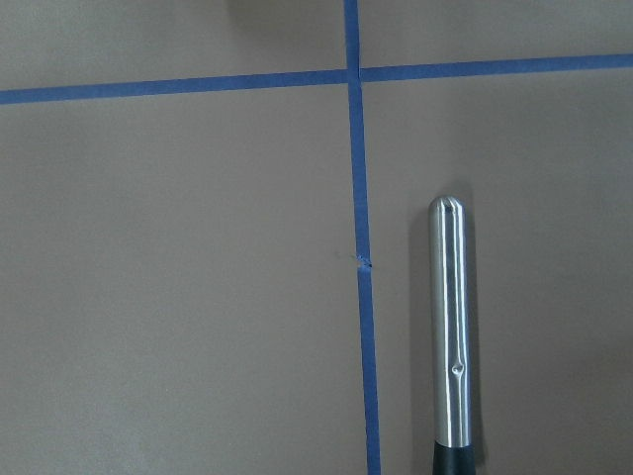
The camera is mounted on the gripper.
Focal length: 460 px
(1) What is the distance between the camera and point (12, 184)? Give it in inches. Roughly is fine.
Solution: Close to 13 in.
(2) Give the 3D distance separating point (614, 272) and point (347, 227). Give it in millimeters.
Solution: Estimated: 199 mm.
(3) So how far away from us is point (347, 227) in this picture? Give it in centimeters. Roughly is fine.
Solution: About 34 cm from the camera.
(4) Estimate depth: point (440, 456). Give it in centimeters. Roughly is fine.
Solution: Approximately 33 cm.
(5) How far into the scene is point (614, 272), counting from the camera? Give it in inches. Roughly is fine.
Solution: Depth: 13 in.
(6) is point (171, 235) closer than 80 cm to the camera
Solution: yes
